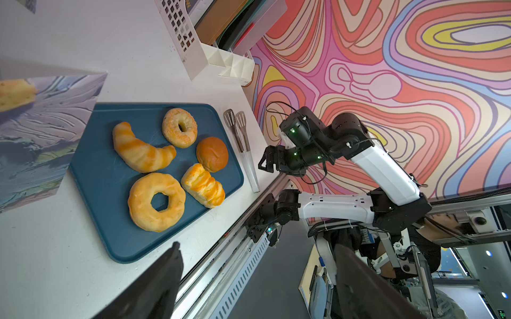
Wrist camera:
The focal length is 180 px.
[request] Would you mind estimating how wide the bun at 211,152 is in mm?
[reply] The real-world width of the bun at 211,152 is close to 87 millimetres.
[request] Figure out whether the bun at 211,152 or the large doughnut at 153,221 is nearer the camera.
[reply] Between the large doughnut at 153,221 and the bun at 211,152, the one closer to the camera is the large doughnut.
[request] From the croissant at 144,157, how far is the bun at 211,152 in mm?
[reply] As the crow flies, the croissant at 144,157 to the bun at 211,152 is 165 millimetres.
